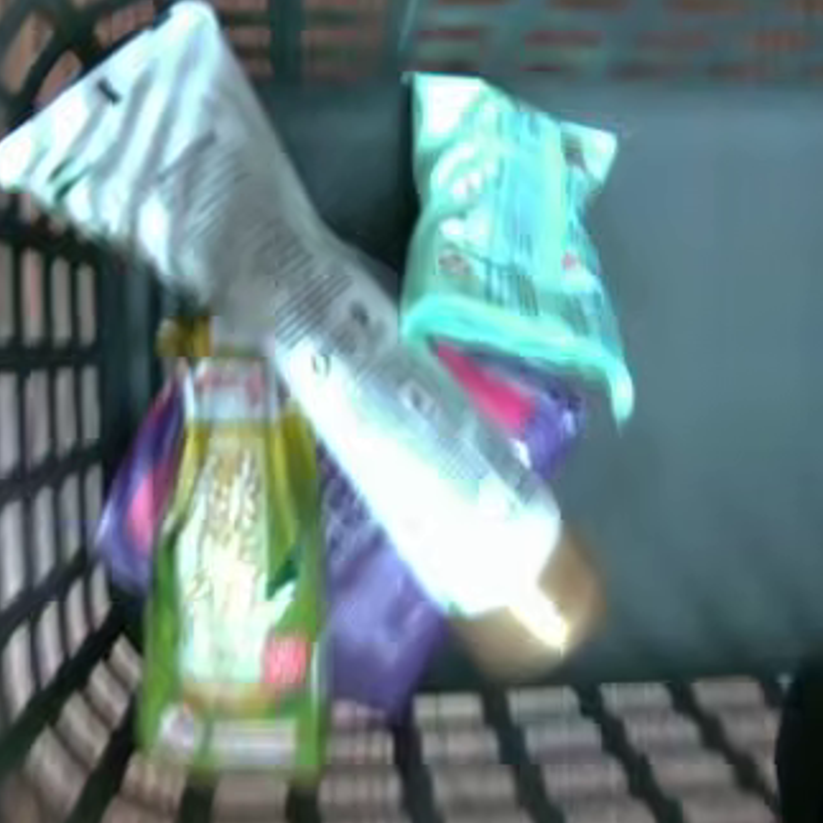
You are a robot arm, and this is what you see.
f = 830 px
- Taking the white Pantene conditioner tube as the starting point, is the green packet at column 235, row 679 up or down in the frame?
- down
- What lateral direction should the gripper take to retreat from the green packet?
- right
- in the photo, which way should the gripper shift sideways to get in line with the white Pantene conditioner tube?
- left
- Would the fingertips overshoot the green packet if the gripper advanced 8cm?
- no
